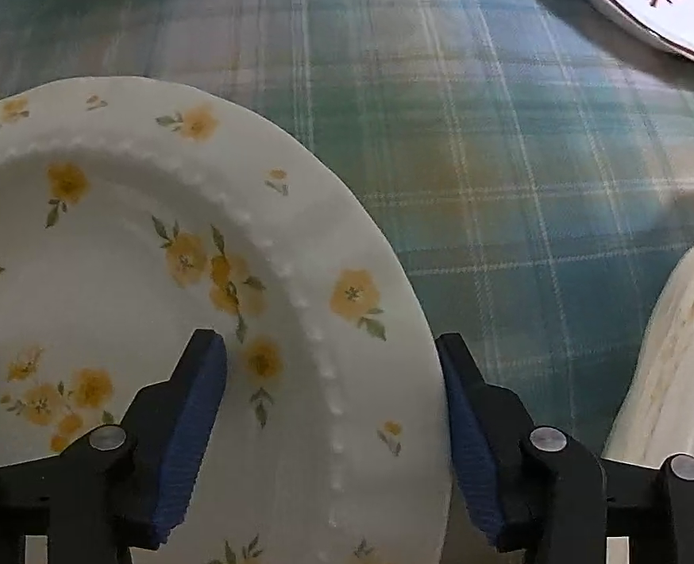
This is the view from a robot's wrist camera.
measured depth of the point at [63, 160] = 12cm
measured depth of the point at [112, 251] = 13cm
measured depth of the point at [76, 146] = 12cm
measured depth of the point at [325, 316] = 11cm
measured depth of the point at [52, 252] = 13cm
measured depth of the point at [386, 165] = 16cm
